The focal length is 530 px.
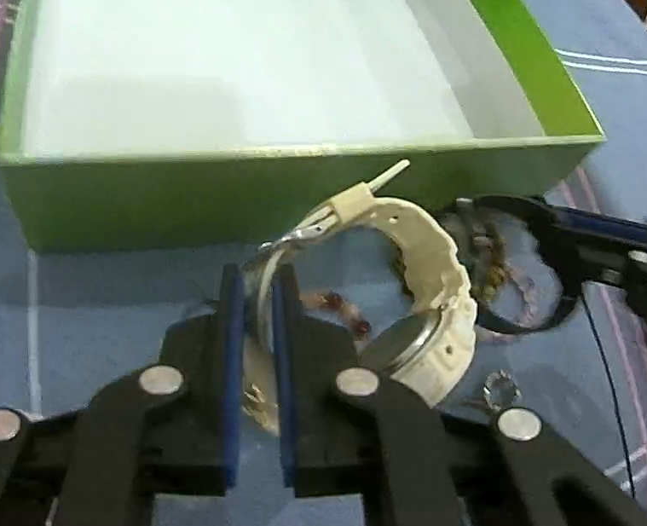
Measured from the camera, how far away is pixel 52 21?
0.245 m

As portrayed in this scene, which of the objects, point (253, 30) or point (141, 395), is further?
point (253, 30)

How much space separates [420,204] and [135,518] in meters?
0.206

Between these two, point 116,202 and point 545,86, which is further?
point 545,86

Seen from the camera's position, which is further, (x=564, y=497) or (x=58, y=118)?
(x=58, y=118)

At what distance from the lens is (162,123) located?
0.244m

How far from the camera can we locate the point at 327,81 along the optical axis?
11.42 inches

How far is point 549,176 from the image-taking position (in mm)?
259

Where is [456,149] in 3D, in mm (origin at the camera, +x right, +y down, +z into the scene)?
(54, -43, 202)

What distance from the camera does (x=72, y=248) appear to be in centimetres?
20.1

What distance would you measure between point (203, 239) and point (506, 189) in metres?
0.152

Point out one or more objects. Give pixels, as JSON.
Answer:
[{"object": "cream watch", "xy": [413, 287]}, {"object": "green box", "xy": [297, 202]}]

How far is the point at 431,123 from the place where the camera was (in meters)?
0.303

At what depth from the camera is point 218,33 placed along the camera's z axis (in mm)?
280

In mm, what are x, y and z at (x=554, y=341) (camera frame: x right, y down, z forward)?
(127, 48, 268)

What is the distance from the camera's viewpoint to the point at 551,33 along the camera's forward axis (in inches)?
15.96

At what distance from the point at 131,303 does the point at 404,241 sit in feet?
0.385

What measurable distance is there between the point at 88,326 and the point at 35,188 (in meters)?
0.066
